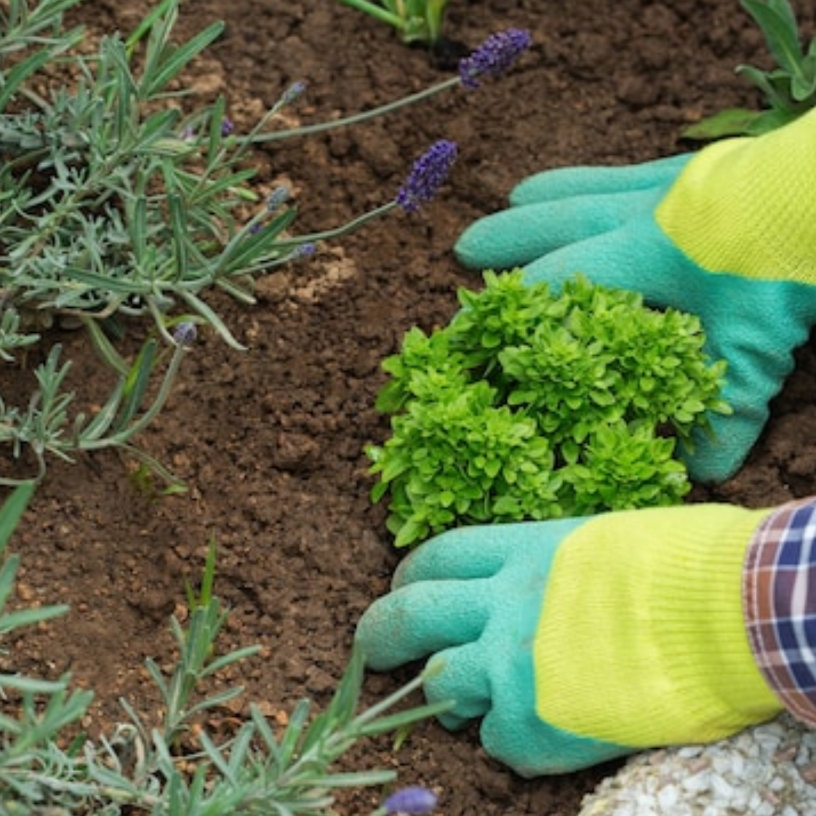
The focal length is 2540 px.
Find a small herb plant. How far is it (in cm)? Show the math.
Pixel: (542, 408)
Edge pixels: (369, 453), (721, 366)
Size in pixels = sqrt((721 - 369)**2 + (453 - 366)**2) = 363 px
True size ~ 16.3 cm
Distance = focal length * true size / size in pixels = 2540 * 16.3 / 363 = 114.1 cm
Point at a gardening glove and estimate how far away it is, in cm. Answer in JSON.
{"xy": [723, 245], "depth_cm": 118.1}
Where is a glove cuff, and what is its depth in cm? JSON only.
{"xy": [794, 195], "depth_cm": 116.8}
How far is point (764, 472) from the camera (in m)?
1.192
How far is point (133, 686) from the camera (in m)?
1.090
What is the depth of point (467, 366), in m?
1.158
